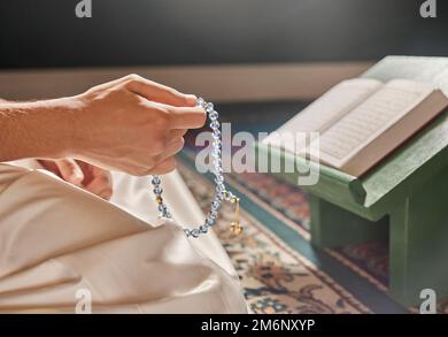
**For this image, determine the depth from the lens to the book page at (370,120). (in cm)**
124.5

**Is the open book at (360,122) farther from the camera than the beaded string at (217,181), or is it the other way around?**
open book

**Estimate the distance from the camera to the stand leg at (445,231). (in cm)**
124.3

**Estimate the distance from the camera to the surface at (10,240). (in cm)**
81.3

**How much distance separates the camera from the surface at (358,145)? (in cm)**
121.9

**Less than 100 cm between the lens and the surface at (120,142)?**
yep

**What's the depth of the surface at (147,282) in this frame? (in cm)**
81.8

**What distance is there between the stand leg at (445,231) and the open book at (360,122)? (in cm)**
18.7

